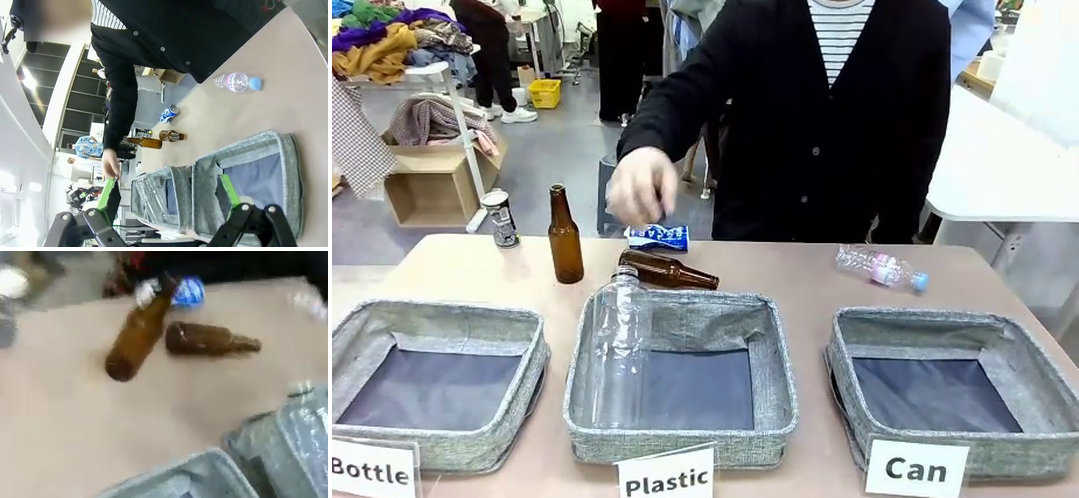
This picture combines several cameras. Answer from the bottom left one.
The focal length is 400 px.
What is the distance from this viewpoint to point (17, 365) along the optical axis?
0.55m

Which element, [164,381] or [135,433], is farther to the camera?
[164,381]

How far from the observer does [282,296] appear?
3.236ft

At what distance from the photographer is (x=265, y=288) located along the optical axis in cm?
96.3

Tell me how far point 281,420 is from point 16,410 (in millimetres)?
363

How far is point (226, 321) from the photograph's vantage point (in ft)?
2.66

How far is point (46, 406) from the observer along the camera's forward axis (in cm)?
52.6

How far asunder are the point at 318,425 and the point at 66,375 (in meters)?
0.38

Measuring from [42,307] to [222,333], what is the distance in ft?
4.35

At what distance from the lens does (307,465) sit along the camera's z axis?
56.1cm

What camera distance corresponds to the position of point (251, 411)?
0.68 meters

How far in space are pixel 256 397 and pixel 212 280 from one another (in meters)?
0.34

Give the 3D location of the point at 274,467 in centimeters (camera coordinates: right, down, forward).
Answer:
(15.4, 12.9, 53.2)

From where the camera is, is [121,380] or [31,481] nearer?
[31,481]

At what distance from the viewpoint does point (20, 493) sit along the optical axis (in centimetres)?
44.3

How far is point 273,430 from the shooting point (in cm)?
52.4

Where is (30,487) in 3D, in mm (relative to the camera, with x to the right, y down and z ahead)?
(-165, 131, 453)

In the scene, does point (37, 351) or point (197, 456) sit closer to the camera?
point (197, 456)

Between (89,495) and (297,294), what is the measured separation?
0.80 metres

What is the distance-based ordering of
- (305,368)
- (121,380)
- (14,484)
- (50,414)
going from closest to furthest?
(14,484) < (50,414) < (121,380) < (305,368)

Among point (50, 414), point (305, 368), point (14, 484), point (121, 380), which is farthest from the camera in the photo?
point (305, 368)

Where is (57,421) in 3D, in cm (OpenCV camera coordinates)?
(-14.3, 5.9, 52.1)

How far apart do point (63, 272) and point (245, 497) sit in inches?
70.37
